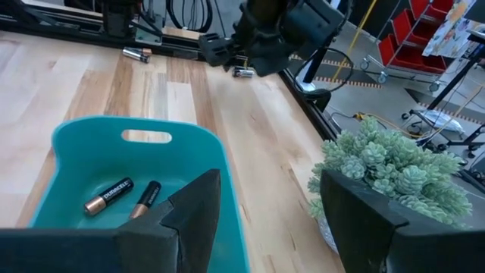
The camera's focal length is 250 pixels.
Prompt: If this photo were mirrored side-to-side, on which side of centre would the copper-topped Duracell battery at column 115, row 192 be: right or left?
Response: right

Prompt: Suppose a fan blew on the copper-topped Duracell battery at column 115, row 192 from the side that faces the centre of the picture. Which way would it get pushed, left or right?
Response: left

